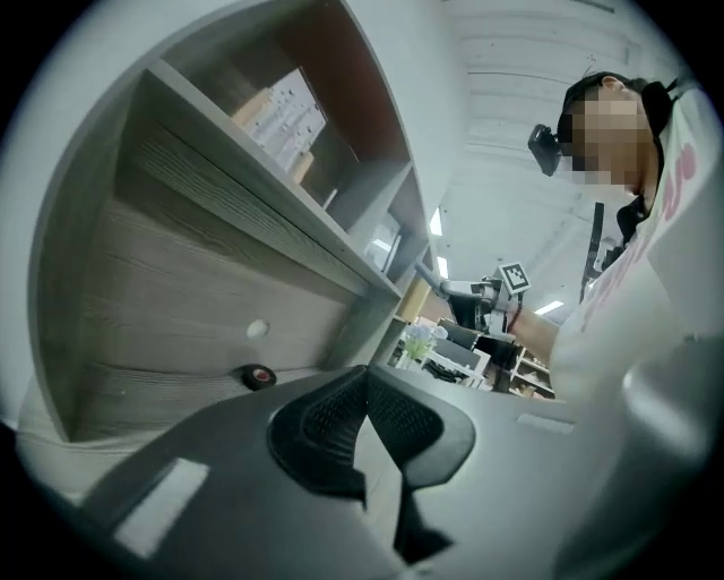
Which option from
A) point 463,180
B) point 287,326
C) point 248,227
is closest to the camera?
point 248,227

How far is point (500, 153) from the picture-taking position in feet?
4.013

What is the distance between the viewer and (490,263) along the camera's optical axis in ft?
10.360

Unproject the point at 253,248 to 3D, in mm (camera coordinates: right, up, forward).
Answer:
(-181, 59, 250)

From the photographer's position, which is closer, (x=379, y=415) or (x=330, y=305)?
(x=379, y=415)

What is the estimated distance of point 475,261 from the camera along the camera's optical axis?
3.404 metres

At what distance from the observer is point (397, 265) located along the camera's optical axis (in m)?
0.564

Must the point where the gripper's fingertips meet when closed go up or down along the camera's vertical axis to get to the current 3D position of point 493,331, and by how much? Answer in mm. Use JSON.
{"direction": "down", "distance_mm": 40}

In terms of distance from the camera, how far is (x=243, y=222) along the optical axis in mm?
210

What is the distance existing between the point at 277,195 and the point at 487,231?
3234 millimetres

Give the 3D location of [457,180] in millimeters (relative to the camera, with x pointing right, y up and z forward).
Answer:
(1243, 1384, 1905)

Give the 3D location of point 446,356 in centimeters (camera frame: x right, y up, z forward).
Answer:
(122.3, -106.9, 229.6)

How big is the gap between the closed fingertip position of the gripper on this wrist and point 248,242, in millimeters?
260

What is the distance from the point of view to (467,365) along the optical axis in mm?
2127

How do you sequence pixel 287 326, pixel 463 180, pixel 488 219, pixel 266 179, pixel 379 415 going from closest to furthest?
pixel 379 415 < pixel 266 179 < pixel 287 326 < pixel 463 180 < pixel 488 219

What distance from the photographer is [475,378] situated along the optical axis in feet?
6.570

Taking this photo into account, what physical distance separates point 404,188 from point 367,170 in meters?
0.099

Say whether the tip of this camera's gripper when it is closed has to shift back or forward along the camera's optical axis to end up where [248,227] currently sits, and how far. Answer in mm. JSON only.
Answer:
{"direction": "forward", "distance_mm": 108}

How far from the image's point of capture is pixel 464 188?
6.434 feet

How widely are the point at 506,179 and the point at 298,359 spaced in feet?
8.333

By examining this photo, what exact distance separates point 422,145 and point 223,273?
2.544 feet

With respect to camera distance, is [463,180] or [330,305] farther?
[463,180]

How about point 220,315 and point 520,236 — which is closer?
point 220,315

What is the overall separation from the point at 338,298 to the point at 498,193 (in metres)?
2.465

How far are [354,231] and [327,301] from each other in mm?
237

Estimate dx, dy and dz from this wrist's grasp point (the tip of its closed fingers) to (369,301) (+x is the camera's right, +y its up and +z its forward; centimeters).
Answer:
(1.0, -0.4, 46.0)

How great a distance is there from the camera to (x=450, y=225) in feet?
9.419
